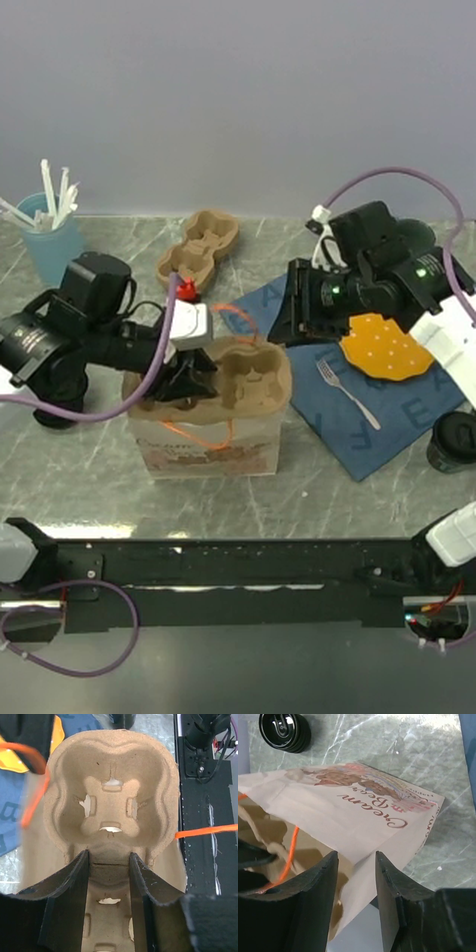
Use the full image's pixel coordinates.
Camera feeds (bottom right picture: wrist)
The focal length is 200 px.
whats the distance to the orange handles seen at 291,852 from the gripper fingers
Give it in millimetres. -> About 76 millimetres
